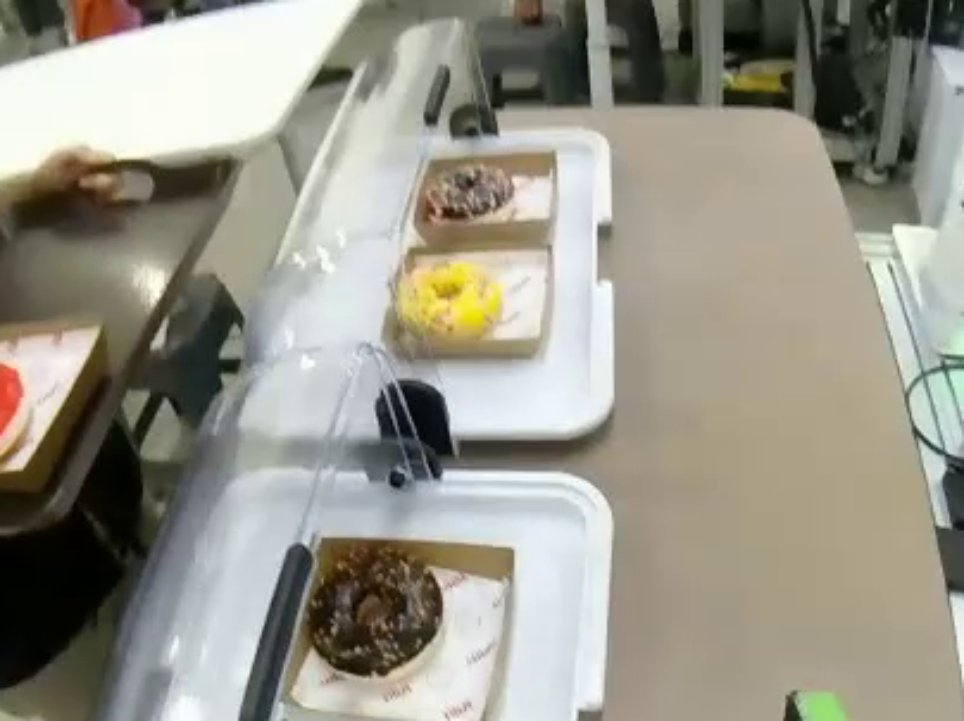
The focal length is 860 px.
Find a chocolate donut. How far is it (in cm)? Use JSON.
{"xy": [374, 605], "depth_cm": 57.0}
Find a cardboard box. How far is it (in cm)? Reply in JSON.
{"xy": [53, 403], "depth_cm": 46.8}
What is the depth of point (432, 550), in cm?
59.5
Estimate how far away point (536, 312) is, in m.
0.759
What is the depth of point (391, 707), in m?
0.536
